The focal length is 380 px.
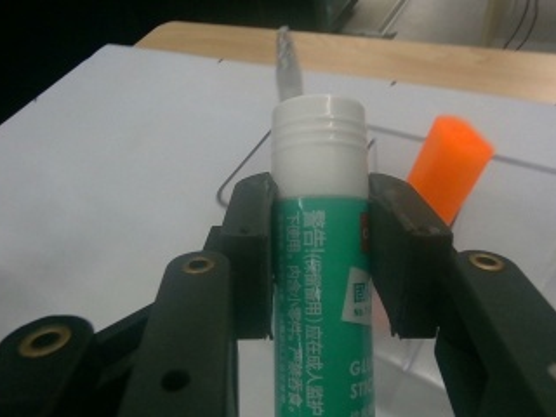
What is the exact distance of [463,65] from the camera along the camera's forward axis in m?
0.363

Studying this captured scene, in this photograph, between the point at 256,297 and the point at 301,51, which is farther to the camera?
the point at 301,51

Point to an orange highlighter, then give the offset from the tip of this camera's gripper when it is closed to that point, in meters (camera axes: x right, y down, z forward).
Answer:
(449, 164), offset (0.045, -0.022, 0.014)

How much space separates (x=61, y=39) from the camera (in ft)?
3.475

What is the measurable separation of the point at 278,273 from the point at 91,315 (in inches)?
8.30

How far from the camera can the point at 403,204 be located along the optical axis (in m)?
0.084

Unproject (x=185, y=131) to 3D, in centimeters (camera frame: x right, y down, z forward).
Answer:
(-8.8, -7.3, 36.2)

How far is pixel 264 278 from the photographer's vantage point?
0.076 m

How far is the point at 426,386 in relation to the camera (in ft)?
0.604

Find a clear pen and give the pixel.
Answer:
[289, 59]

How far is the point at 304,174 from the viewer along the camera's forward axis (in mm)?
93

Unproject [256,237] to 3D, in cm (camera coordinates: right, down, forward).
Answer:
(-0.4, 0.6, 7.5)

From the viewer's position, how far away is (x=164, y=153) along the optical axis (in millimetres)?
348

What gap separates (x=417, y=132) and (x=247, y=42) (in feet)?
0.929

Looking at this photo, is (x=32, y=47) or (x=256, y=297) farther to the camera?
(x=32, y=47)

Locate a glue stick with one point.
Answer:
(318, 216)

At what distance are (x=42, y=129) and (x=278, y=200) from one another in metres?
0.423

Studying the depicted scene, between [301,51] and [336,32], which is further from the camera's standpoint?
[336,32]

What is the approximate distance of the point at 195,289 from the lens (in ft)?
0.213

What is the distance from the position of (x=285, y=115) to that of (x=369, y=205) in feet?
0.109
